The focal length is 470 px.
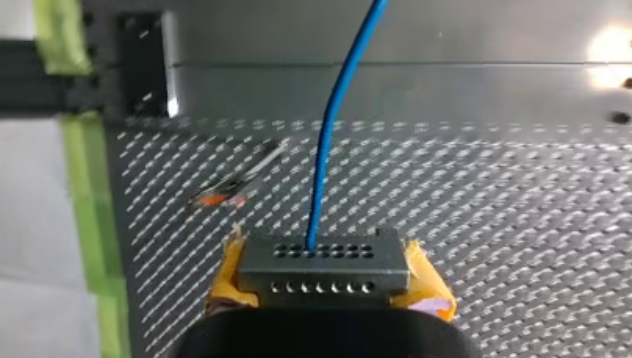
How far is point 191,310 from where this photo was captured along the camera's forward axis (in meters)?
0.55

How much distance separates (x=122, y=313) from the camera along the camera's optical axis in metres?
0.57

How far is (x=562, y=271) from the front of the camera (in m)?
0.45

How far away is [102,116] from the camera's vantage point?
0.50 metres

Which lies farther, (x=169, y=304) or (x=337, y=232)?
(x=169, y=304)

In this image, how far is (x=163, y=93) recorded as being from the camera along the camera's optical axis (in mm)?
475

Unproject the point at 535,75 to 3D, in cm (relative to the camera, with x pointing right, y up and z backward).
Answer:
(18.9, 8.9, -40.9)

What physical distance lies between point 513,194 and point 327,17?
237mm

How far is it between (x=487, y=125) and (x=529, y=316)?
0.20 m

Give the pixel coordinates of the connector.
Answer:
(324, 264)

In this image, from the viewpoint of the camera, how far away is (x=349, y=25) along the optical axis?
42.8cm

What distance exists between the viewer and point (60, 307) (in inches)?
23.22

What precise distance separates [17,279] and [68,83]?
26.9 cm

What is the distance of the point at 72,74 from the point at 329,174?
0.938 feet

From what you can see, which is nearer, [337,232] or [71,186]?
[337,232]

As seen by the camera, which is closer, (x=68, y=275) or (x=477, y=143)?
(x=477, y=143)

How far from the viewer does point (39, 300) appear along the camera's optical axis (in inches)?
23.40

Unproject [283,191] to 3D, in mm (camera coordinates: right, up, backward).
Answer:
(-33, -13, -485)
